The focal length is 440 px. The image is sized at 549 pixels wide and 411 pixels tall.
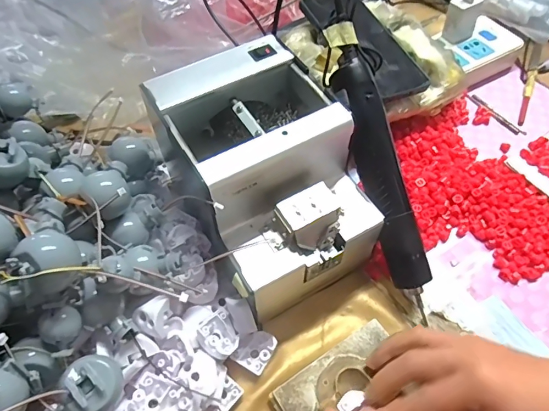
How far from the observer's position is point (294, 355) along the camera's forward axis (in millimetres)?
367

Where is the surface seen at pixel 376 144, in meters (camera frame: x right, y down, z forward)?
(0.087, -0.053, 0.373)

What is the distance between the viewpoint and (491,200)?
0.441 meters

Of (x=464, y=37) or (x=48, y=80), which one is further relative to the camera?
(x=464, y=37)

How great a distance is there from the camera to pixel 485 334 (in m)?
0.378

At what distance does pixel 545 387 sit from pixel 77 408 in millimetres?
279

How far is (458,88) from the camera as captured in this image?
1.644 feet

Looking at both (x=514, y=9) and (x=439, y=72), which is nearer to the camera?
(x=439, y=72)

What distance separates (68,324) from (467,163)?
412 millimetres

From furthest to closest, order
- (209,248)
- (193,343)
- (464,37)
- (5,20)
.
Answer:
(5,20), (464,37), (209,248), (193,343)

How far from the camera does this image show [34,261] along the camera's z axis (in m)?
0.246

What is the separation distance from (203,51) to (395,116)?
0.231 m

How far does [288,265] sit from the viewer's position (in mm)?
334

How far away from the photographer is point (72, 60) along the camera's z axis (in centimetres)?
51.0

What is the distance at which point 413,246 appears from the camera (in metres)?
0.371

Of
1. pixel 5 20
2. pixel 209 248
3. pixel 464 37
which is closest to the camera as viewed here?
pixel 209 248

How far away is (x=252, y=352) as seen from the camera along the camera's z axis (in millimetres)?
368

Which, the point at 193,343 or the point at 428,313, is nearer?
the point at 193,343

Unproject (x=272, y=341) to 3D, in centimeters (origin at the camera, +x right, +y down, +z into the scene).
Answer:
(-0.2, 11.2, 36.1)

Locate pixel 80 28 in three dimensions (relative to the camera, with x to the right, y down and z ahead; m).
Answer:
(-0.313, -0.286, 0.702)

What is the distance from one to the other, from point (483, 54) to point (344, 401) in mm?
468

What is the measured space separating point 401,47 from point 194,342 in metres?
0.390

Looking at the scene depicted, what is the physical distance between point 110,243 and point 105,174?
0.056 metres
